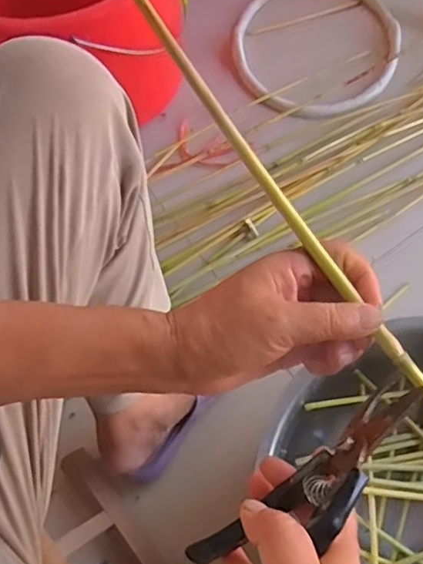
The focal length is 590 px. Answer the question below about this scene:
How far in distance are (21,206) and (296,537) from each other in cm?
27.5

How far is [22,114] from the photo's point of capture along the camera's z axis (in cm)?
39.6

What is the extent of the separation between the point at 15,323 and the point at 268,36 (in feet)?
2.673

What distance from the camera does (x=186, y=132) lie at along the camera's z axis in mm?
914

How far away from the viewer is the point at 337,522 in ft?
0.930

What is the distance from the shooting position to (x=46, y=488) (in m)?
0.446

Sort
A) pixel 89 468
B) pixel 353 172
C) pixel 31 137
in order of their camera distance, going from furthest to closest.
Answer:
pixel 353 172 > pixel 89 468 > pixel 31 137

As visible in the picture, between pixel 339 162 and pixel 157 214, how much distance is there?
0.281 m

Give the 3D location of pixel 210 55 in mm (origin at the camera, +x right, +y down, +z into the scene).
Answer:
(0, -353, 931)

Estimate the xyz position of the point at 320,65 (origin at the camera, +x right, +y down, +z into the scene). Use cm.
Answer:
(17.3, -34.3, 93.3)

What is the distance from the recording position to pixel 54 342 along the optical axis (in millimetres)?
307

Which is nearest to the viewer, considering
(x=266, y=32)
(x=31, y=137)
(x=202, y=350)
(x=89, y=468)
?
(x=202, y=350)

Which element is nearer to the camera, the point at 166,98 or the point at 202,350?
the point at 202,350

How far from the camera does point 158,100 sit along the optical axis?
0.908 meters

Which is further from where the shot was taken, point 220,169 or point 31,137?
point 220,169

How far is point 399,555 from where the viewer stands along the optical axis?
66.1 centimetres

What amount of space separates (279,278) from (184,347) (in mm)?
65

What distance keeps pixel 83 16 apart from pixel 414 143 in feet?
1.652

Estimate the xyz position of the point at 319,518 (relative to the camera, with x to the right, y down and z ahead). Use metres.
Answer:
(0.054, 0.118, 0.283)

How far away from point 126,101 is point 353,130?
51.4cm

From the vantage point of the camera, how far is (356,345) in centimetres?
33.1

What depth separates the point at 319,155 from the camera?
2.874ft
